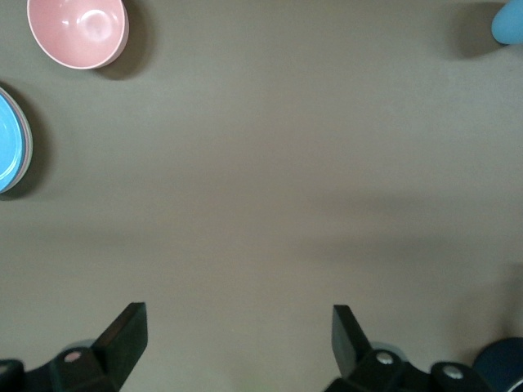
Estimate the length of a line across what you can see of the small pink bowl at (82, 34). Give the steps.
Physical span ≈ 13.2 cm
Edges: (33, 34), (127, 34)
Span in pixels = 127 − 33 = 94 px
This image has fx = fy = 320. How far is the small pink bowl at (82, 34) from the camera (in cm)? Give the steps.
Depth = focal length × physical span ÷ span in pixels = 320 × 13.2 ÷ 94 = 44.9 cm
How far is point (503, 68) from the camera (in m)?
0.481
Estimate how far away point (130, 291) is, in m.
0.580
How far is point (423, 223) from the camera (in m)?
0.535
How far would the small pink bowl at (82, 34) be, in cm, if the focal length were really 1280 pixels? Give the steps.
Depth = focal length × physical span ÷ span in pixels = 1280 × 13.2 ÷ 94 = 179.7 cm
